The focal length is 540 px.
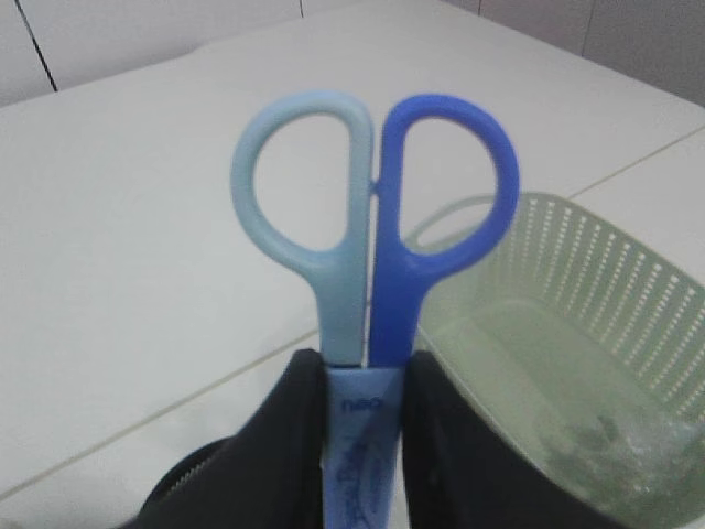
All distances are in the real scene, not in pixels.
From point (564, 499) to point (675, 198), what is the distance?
0.535 m

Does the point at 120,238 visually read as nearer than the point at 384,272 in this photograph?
No

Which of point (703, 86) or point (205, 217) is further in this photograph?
point (703, 86)

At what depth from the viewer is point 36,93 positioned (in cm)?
76.6

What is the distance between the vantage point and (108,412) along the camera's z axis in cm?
37.6

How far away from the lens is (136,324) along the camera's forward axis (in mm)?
435

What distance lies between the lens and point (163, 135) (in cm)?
65.7

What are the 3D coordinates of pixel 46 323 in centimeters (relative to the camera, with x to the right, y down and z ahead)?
(-24.7, 6.2, 44.1)

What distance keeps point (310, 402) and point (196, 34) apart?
2.813 feet

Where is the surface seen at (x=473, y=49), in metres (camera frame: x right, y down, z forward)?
(0.174, -0.285, 0.789)

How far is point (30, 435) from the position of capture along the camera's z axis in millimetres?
366

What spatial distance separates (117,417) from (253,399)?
0.304 feet

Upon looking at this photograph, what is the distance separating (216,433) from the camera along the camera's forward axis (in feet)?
1.183

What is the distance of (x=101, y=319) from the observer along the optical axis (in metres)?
0.441

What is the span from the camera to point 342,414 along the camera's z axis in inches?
4.36

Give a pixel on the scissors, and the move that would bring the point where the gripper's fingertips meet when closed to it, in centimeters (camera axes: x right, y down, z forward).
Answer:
(396,299), offset (0.6, -2.1, -1.5)

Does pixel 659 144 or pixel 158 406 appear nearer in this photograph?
pixel 158 406

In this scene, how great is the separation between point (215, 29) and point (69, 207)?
426mm
